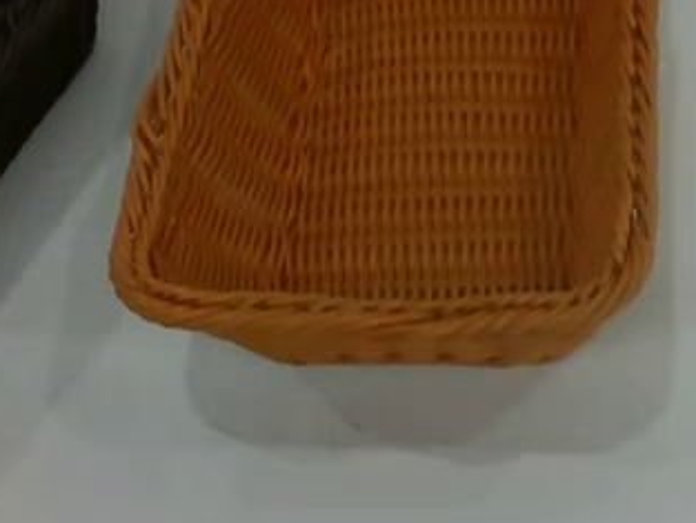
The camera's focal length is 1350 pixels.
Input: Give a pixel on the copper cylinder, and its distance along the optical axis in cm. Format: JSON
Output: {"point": null, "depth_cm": null}
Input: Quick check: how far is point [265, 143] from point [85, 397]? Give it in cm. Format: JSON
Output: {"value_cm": 12.5}
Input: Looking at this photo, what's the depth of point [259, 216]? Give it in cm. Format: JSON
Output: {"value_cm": 54.7}
